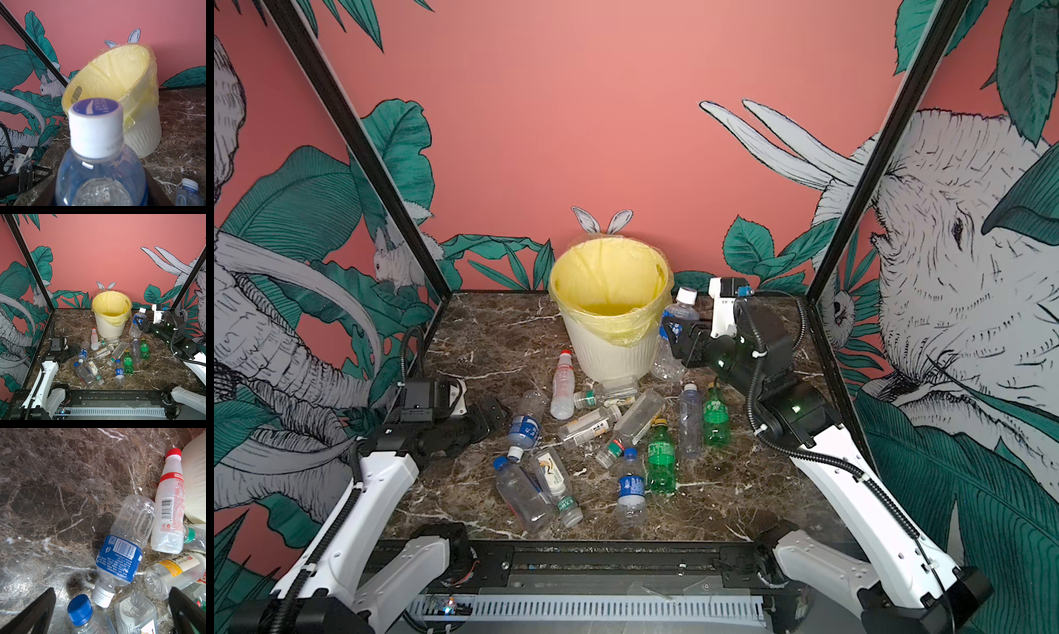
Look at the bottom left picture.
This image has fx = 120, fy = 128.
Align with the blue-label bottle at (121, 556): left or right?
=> In this image, the blue-label bottle at (121, 556) sits on the gripper's right.
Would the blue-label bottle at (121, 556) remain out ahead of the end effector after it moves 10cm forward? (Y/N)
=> N
